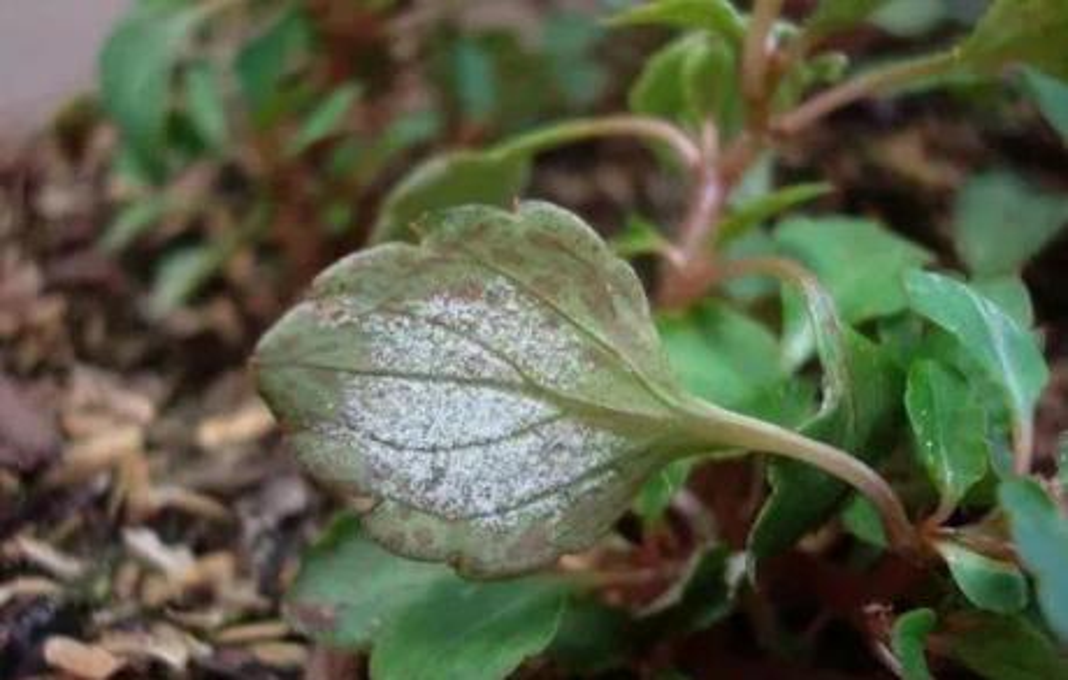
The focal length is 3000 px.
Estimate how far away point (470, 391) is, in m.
0.25
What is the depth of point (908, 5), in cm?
33.7
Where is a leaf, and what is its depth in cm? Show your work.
Position in the image: (479, 388)
Opposite edges: (256, 360), (706, 444)
Size in the image = sqrt((706 - 256)^2 + (444 - 360)^2) = 458 px
Actual size: about 3.9 cm
Depth = focal length * actual size / size in the image = 3000 * 3.9 / 458 = 25.5 cm
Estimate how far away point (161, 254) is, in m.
0.37
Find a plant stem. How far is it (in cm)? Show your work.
Position in the image: (811, 456)
Opposite edges: (695, 404), (918, 539)
Size in the image = sqrt((918 - 695)^2 + (539 - 404)^2) = 261 px
Actual size: about 2.2 cm
Depth = focal length * actual size / size in the image = 3000 * 2.2 / 261 = 25.3 cm
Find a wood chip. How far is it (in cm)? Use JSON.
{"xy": [235, 425], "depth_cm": 33.6}
